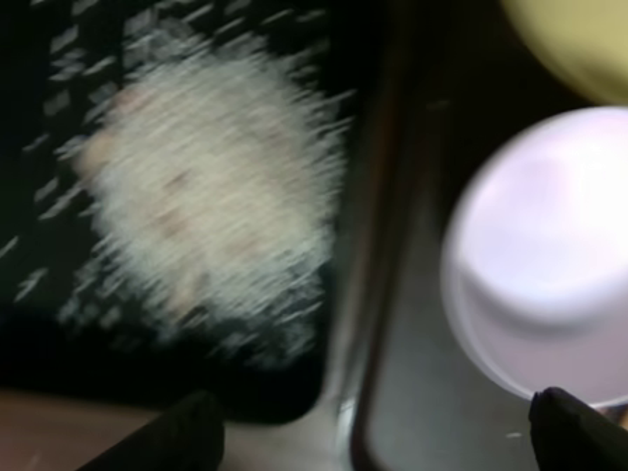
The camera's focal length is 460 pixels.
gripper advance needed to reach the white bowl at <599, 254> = 5.1 in
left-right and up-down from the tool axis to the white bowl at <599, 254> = Right by 4.4 in, then down by 1.0 in
